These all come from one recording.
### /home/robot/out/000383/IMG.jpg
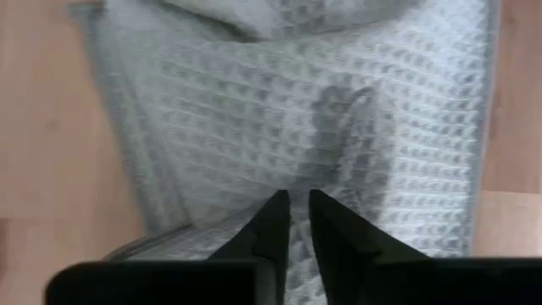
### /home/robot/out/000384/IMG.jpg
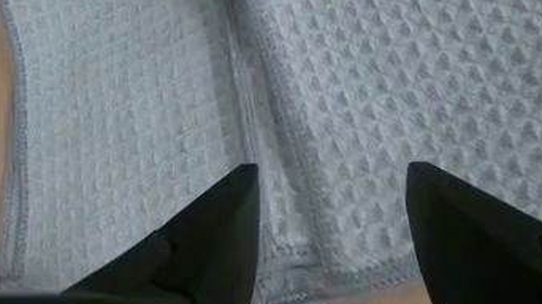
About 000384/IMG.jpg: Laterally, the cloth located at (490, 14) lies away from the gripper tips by 5.6 cm to the right.
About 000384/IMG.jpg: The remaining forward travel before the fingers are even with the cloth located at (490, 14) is 7.2 cm.
